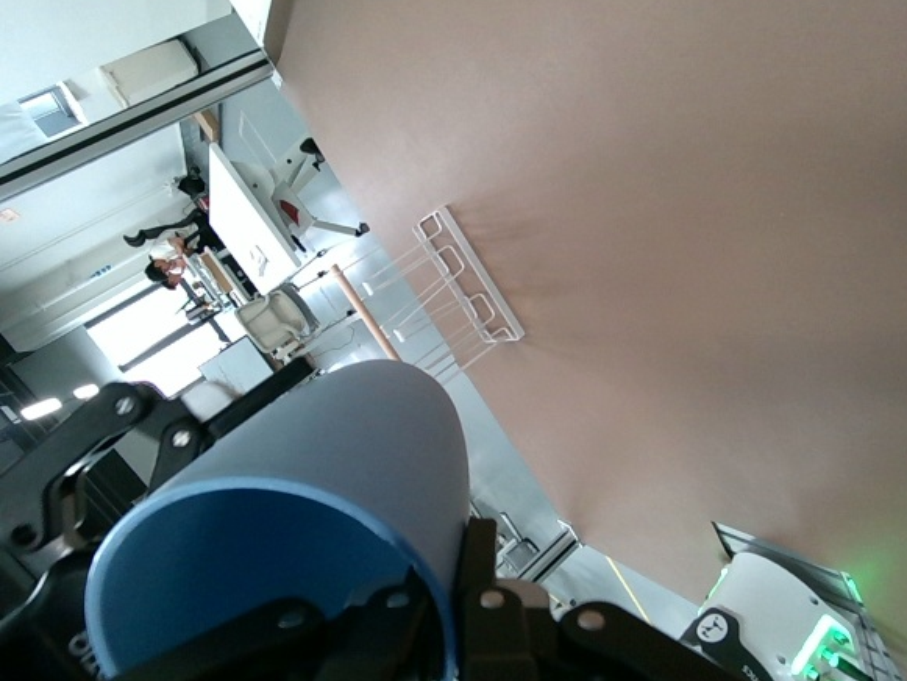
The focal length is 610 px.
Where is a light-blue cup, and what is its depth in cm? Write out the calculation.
Pixel: (334, 492)
Edge pixels: (136, 509), (461, 535)
Size in pixels = √((461 - 136)² + (535 - 509)²) = 326 px
Real size ≈ 6.6 cm
Depth = focal length · real size / size in pixels = 610 · 6.6 / 326 = 12.3 cm
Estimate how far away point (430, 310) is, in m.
1.27
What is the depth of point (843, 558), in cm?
65.4
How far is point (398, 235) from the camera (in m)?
1.14
